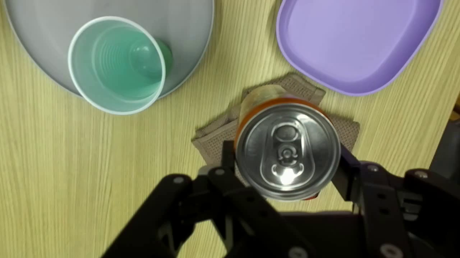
Can I get the width of the can (m)?
Looks like 0.056 meters.
between the brown cloth and the can which is further from camera
The brown cloth, by depth.
Quick check: how far is the rounded purple plastic tray near x=350, y=41 from the brown cloth near x=217, y=132 (m)?
Straight line: 0.225 meters.
what depth is the rounded purple plastic tray at
Measure in m.
0.364 meters or so.
